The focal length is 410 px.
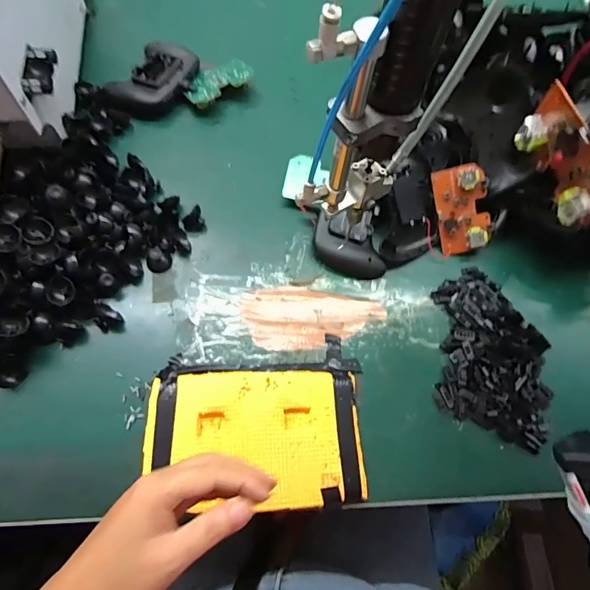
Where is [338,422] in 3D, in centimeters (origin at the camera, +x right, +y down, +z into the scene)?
(4.1, 12.0, 38.6)

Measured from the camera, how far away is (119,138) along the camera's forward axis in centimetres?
52.8

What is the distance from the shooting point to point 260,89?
1.786ft

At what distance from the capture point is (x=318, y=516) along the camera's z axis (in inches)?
21.41

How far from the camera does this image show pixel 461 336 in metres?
0.434

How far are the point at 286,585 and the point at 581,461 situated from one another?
303 mm

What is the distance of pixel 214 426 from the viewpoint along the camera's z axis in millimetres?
386

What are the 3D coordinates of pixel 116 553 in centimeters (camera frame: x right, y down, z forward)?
(-10.0, 14.6, 22.8)

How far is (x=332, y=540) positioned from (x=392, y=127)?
0.513m

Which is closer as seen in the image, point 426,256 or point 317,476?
point 317,476

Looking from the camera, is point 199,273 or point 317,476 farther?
point 199,273

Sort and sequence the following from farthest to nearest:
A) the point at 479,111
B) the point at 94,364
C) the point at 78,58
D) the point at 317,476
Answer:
the point at 78,58, the point at 479,111, the point at 94,364, the point at 317,476

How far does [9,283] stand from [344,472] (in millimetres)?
362

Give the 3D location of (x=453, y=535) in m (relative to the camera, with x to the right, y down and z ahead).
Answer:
(0.329, 0.499, 0.838)

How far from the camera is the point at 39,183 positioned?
1.426 ft

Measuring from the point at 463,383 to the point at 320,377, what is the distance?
0.148 meters

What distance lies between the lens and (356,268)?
462 mm

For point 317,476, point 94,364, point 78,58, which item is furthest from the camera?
point 78,58

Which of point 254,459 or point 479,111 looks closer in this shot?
point 254,459

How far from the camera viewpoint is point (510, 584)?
0.987 meters

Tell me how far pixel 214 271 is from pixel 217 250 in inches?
1.13

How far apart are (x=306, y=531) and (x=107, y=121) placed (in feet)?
1.912

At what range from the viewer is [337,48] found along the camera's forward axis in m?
0.192
